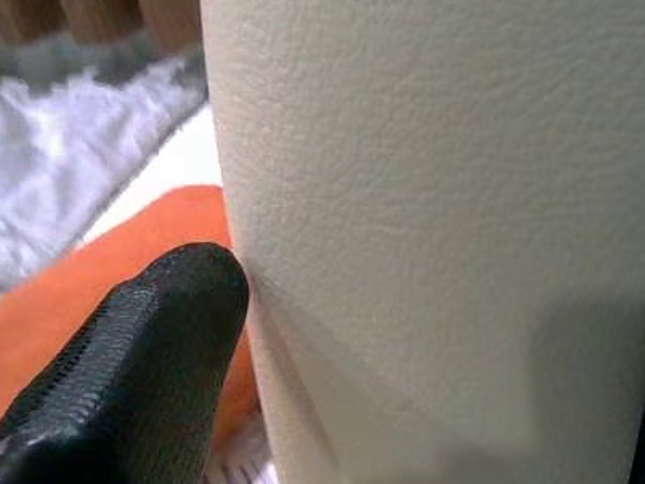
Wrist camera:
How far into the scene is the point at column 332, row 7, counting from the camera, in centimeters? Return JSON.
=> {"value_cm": 6.6}
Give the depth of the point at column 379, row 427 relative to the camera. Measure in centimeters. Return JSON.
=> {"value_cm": 9.6}
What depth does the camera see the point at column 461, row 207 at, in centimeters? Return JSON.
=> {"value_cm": 7.1}
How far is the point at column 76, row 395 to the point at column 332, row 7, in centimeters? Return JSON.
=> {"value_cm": 4.6}
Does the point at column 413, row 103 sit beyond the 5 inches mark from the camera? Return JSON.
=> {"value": false}
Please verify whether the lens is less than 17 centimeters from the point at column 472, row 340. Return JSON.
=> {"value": true}
